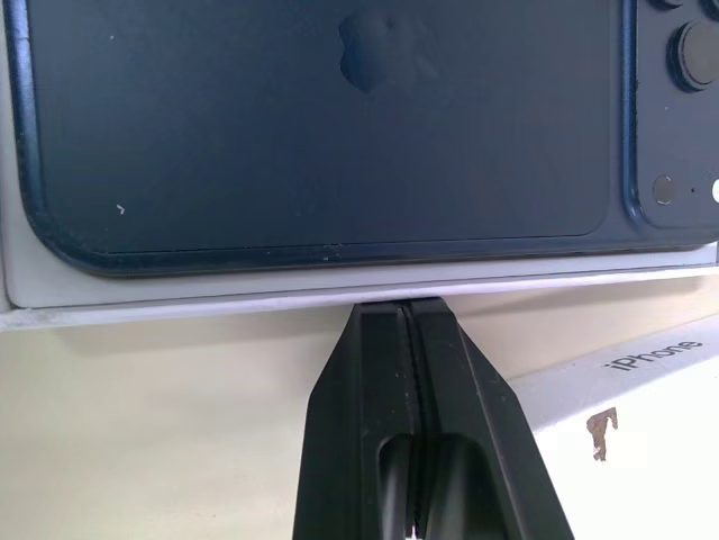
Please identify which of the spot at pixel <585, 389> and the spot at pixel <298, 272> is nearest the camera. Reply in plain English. Measured from the camera, the closer of the spot at pixel <585, 389> and the spot at pixel <298, 272> is the spot at pixel <298, 272>.
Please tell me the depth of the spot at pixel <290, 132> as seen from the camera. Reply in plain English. The estimated depth of the spot at pixel <290, 132> from the camera is 7.7 centimetres.
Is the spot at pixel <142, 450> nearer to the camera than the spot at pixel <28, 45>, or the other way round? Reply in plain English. Looking at the spot at pixel <28, 45> and the spot at pixel <142, 450>, what sits nearer the lens is the spot at pixel <28, 45>.
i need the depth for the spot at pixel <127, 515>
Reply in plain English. The camera is separated from the spot at pixel <127, 515> by 10.2 centimetres.
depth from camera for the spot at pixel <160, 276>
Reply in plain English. Relative to the camera, the spot at pixel <160, 276> sits at a depth of 7.4 centimetres.
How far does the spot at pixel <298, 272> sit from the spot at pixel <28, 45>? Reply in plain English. The distance from the spot at pixel <28, 45> to the spot at pixel <298, 272> is 5.4 centimetres.
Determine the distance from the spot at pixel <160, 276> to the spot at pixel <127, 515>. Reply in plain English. The real-world distance between the spot at pixel <160, 276> and the spot at pixel <127, 515> is approximately 6.6 centimetres.
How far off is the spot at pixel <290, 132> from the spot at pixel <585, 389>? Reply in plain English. In the real scene, the spot at pixel <585, 389> and the spot at pixel <290, 132> are separated by 10.0 centimetres, point to point.
